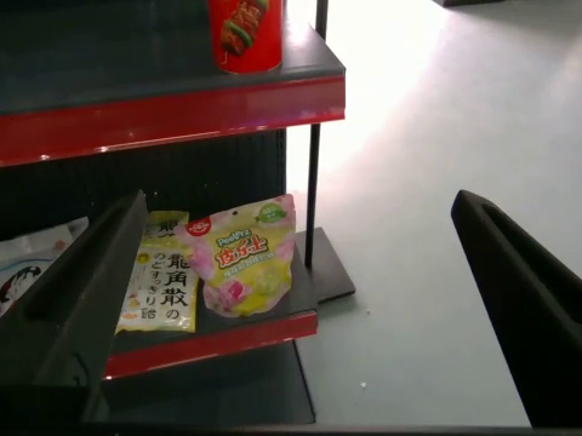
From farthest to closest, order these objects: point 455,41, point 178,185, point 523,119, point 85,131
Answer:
point 455,41 > point 523,119 > point 178,185 > point 85,131

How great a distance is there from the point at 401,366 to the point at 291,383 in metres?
0.406

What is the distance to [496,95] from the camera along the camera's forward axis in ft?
7.382

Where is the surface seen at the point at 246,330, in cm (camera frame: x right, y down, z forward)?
(-7.2, 18.4, 65.3)

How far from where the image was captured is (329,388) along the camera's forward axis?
1156 mm

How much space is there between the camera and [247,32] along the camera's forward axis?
13.22 inches

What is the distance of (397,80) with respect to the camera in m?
2.301

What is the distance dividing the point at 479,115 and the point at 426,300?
1.214m

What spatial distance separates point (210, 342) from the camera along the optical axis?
2.112 feet

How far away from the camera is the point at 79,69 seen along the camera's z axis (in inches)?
14.52

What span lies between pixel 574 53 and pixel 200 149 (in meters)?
2.842

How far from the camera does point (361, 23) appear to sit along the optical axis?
279.5 cm

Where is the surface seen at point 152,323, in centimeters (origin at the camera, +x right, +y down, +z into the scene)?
(-22.1, 16.9, 62.7)

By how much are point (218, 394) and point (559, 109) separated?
2.249 m

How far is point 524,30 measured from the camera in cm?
282.1

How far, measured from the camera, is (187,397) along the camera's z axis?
3.084ft

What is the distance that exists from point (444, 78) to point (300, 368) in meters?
1.970

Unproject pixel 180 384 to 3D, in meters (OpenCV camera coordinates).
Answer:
(-0.268, 0.404, 0.955)

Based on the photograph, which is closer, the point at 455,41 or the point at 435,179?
the point at 435,179

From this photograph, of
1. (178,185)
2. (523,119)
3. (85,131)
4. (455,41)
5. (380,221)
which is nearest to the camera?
(85,131)

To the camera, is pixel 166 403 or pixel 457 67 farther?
pixel 457 67

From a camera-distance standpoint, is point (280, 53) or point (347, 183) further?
point (347, 183)

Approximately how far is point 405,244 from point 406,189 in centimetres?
30.1
